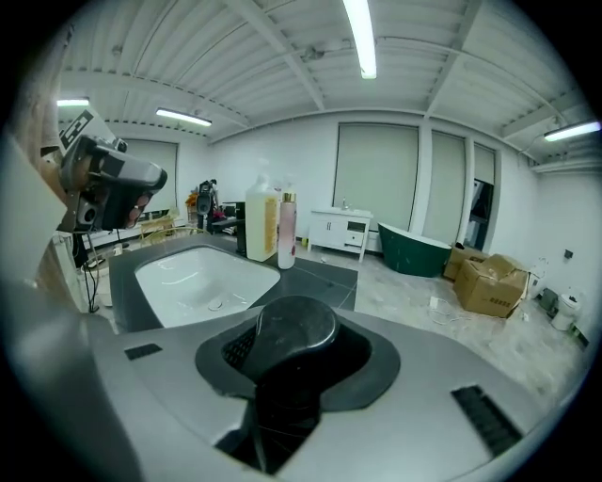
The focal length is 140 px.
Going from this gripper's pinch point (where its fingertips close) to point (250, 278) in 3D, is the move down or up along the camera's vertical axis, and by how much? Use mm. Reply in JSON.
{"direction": "down", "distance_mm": 68}

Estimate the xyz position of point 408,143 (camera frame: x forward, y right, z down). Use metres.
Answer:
(1.960, 1.975, -1.749)

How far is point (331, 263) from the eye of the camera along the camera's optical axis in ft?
7.065

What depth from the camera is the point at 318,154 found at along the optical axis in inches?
102.47

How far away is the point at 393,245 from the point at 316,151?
2263 mm

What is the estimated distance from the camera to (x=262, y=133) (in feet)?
9.584

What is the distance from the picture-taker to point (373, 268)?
2.030 m

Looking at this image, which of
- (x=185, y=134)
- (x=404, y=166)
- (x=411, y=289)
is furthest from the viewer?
(x=185, y=134)

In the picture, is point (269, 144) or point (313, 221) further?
point (269, 144)

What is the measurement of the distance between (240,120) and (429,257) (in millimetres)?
4525

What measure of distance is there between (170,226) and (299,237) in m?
3.559

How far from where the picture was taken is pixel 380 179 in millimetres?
2332

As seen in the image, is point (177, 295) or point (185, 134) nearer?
point (177, 295)

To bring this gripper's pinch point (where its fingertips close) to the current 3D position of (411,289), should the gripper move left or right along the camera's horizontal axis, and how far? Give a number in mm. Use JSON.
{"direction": "right", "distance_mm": 1395}

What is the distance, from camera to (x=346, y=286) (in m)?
0.332

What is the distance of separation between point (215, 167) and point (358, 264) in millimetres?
4705

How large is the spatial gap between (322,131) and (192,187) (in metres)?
4.078

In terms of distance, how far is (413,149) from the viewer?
1951mm

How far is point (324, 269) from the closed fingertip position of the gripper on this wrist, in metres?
0.317

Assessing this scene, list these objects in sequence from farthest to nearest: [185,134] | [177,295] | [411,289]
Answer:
[185,134] → [411,289] → [177,295]

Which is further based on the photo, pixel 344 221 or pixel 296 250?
pixel 296 250

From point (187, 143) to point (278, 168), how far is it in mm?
3143

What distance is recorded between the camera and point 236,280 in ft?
1.439

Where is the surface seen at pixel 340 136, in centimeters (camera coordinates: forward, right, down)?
(242.5, 76.1, -201.4)

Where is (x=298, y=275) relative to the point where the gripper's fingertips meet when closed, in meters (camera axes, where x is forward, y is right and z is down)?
(0.270, -0.001, 0.048)

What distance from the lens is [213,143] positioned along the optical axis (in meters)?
3.596

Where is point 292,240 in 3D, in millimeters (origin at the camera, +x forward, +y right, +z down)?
(389, -27, 7)
